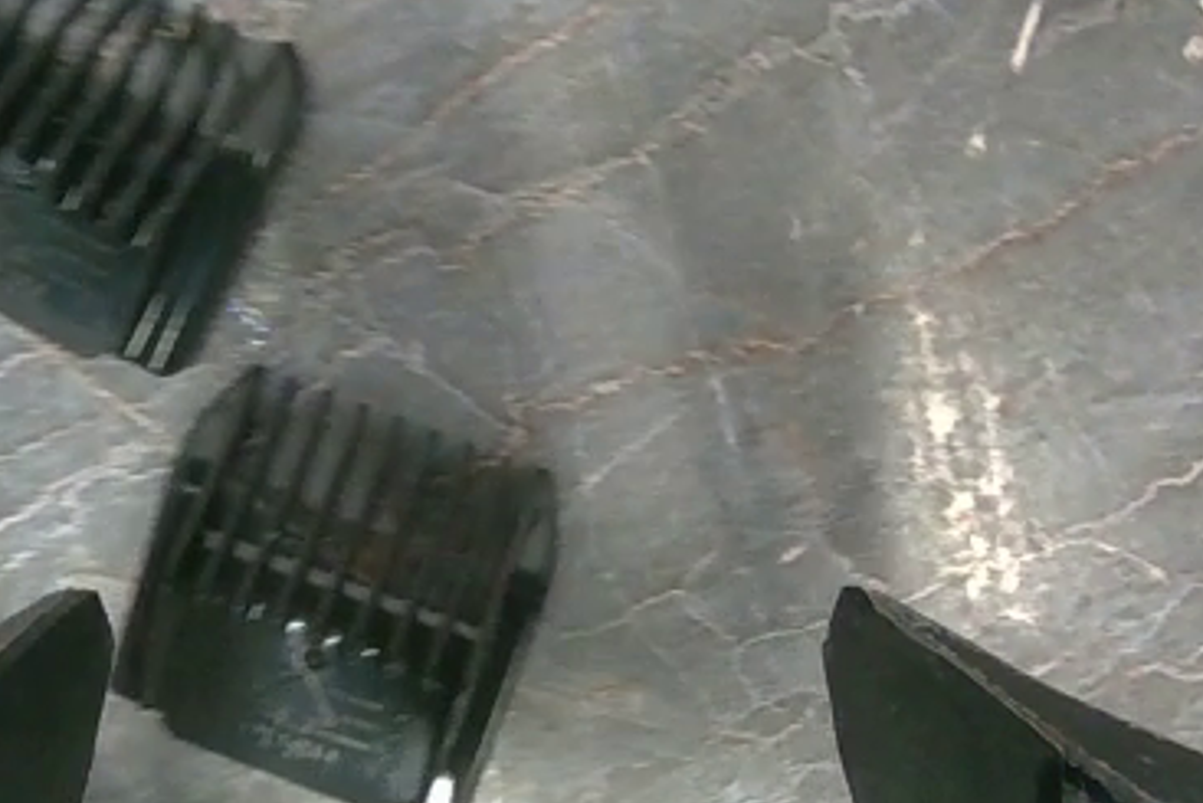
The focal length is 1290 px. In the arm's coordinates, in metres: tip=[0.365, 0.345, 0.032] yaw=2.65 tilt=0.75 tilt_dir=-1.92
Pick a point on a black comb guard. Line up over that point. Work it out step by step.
Black comb guard: at (70, 145)
Going straight down, the gripper lands at: (472, 611)
Gap right in the image ≈ -0.047 m
Gap up in the image ≈ 0.056 m
Image right, in the arm's axes = (cos(yaw), sin(yaw)) = (cos(2.65), sin(2.65)) = (-0.882, 0.472)
Image up, in the arm's axes = (-sin(yaw), cos(yaw)) = (-0.472, -0.882)
Move = gap right · image right + gap up · image up = -0.047 · (-0.882, 0.472) + 0.056 · (-0.472, -0.882) = (0.015, -0.072) m
Goal = tip + move = (0.365, 0.345) + (0.015, -0.072) = (0.380, 0.273) m
Length of the move = √(0.015² + (-0.072)²) = 0.074 m
Lined up before the move (within 0.02 m)? 0.074 ≥ 0.02, so no
